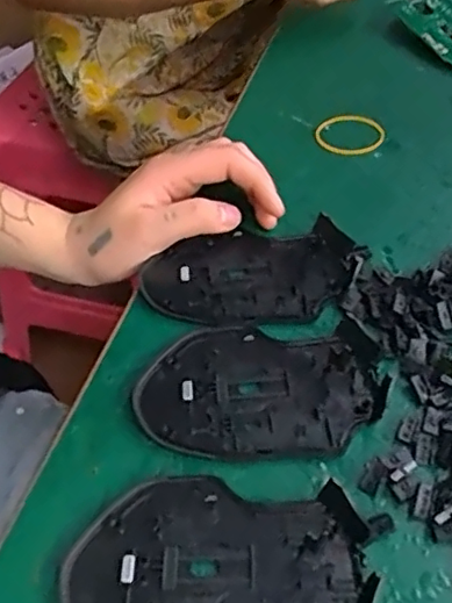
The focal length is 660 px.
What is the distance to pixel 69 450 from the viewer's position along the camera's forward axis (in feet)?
0.989

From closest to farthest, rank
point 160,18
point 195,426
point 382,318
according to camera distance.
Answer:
1. point 195,426
2. point 382,318
3. point 160,18

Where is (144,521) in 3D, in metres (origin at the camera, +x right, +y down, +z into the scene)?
(-0.033, 0.089, 0.272)

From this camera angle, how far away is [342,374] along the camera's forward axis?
12.53 inches

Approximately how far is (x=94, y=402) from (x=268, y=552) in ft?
0.353

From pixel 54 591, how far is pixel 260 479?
0.092 metres

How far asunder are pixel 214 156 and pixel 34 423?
0.746 ft

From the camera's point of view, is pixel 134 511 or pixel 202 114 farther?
pixel 202 114

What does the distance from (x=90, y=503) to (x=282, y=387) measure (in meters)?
0.100

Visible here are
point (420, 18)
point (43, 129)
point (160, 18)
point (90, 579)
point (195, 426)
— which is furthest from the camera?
point (43, 129)

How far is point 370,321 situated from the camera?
1.101ft

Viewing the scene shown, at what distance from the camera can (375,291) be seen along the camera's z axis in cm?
35.4

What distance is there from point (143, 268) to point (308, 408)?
0.127m

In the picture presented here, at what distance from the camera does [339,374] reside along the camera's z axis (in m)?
0.317

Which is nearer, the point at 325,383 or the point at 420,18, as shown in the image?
the point at 325,383

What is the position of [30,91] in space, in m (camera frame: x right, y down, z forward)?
(-0.295, -0.319, 1.001)

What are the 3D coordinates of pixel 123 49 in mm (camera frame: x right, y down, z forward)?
(-115, -285, 740)

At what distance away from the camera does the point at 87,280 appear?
1.278 feet

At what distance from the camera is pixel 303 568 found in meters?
0.258

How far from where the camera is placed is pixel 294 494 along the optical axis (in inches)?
11.15

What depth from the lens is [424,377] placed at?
1.026 ft

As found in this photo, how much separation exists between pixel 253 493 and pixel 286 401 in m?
0.047

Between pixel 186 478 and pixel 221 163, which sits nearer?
pixel 186 478
